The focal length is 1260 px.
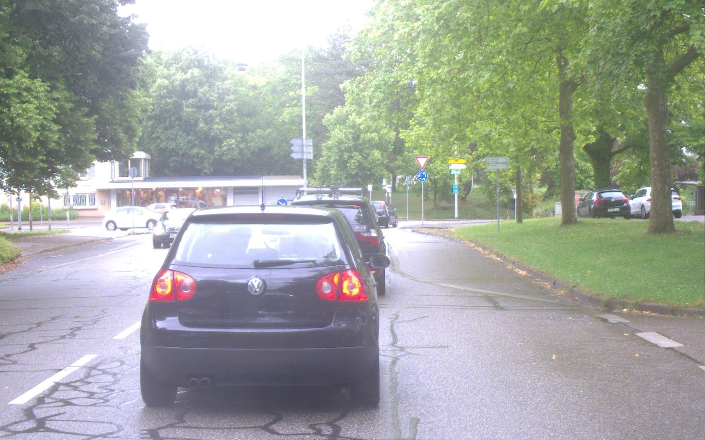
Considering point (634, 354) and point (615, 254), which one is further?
point (615, 254)

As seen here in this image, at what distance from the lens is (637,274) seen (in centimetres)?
2124

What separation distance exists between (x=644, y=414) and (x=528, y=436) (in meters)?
1.30

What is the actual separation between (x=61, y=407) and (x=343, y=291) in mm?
2349

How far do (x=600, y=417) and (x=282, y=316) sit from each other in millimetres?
2384

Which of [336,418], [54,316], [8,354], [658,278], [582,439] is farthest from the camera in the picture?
[658,278]

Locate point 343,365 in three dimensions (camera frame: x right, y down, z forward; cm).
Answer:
(-5, 100, 845)

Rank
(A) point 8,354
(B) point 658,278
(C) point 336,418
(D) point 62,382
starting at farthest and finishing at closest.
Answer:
(B) point 658,278 > (A) point 8,354 > (D) point 62,382 > (C) point 336,418

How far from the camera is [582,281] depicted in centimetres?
2131

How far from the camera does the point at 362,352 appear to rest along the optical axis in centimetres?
853

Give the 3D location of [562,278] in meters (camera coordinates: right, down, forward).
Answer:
(4.02, 1.18, 23.80)

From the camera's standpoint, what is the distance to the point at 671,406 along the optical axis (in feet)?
30.8

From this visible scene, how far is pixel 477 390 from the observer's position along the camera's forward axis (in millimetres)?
10210

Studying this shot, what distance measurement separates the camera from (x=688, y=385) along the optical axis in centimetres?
1052

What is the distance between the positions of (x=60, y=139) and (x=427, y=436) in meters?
42.6

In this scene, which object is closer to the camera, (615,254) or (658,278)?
(658,278)

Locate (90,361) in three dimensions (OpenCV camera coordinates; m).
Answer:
(-2.45, 1.37, 11.88)

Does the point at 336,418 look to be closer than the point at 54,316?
Yes

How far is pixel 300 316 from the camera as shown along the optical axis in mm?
8465

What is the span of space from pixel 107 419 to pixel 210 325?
1015 millimetres

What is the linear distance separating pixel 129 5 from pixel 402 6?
44.0 ft

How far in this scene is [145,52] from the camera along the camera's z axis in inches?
1016

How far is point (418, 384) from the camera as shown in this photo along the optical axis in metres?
10.4
